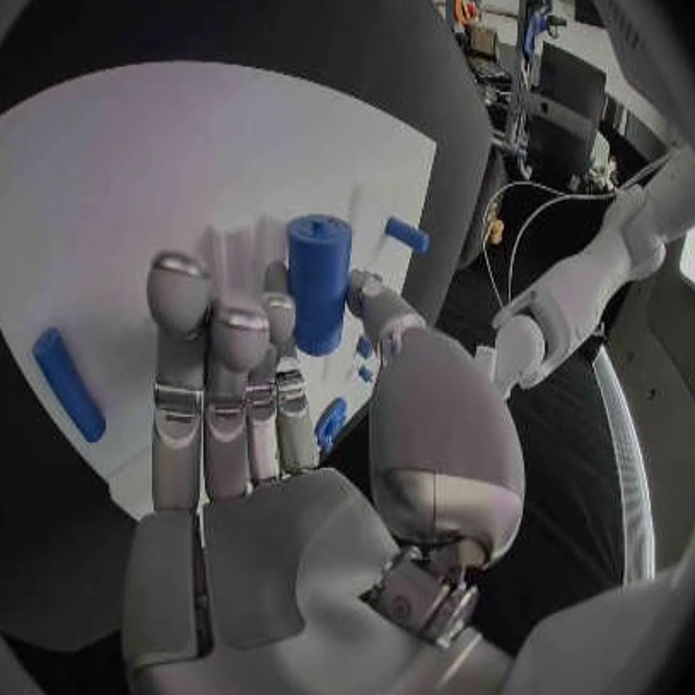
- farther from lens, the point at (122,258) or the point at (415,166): The point at (415,166).
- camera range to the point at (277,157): 105 millimetres.
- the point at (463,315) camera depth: 1821 millimetres.
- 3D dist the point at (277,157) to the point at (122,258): 90 millimetres.
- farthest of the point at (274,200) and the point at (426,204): The point at (426,204).
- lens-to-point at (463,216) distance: 502 millimetres.
